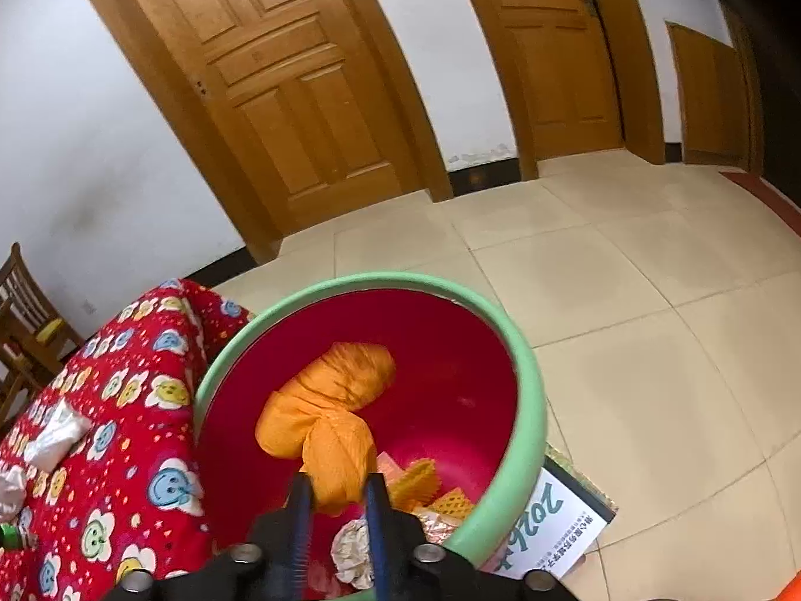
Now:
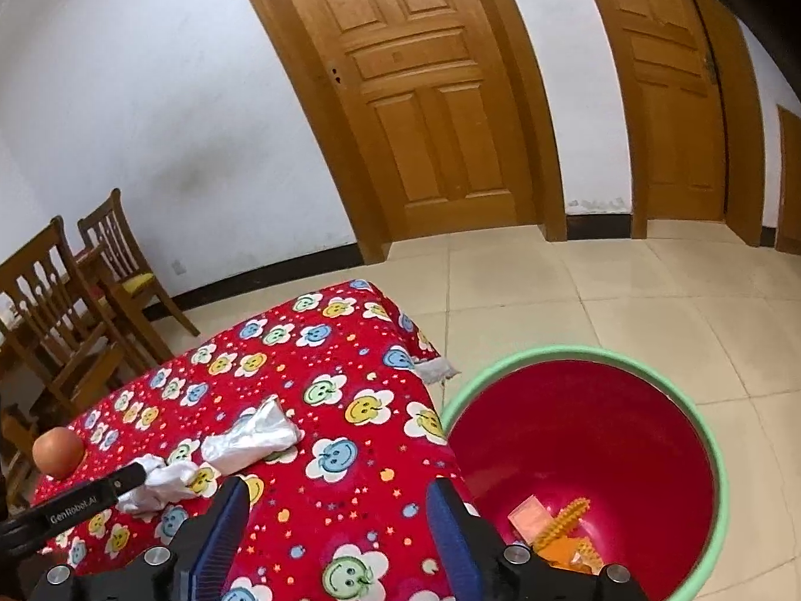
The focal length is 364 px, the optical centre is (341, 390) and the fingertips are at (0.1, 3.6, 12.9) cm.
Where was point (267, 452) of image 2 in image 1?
[66, 446]
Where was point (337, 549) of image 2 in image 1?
[90, 515]
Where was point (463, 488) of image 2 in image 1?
[178, 446]
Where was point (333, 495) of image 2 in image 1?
[96, 470]
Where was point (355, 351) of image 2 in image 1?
[140, 344]
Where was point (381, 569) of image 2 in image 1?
[110, 527]
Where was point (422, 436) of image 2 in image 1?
[155, 405]
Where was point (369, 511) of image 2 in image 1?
[110, 478]
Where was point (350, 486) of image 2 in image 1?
[105, 460]
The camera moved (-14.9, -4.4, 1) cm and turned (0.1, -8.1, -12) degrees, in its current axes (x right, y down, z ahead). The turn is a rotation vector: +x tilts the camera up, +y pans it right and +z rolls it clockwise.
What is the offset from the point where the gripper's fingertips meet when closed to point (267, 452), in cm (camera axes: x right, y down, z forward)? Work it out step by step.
Match in image 1: (66, 446)
Lens distortion: too large to triangulate
Estimated depth ≈ 25.8 cm
Right of the camera ≈ -5.4 cm
Down from the camera ≈ 4.5 cm
From the fingertips = (right, down, depth) - fingertips = (-5.4, 4.5, 25.8) - (0.1, 3.6, 12.9) = (-5.5, 0.9, 12.9) cm
Is that point where the fingertips would close? no
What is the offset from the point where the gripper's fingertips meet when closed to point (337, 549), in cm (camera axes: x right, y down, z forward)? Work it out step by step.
Match in image 1: (90, 515)
Lens distortion: too large to triangulate
Estimated depth ≈ 19.9 cm
Right of the camera ≈ -0.2 cm
Down from the camera ≈ 9.4 cm
From the fingertips = (right, down, depth) - fingertips = (-0.2, 9.4, 19.9) - (0.1, 3.6, 12.9) = (-0.3, 5.8, 7.0) cm
Is that point where the fingertips would close? no
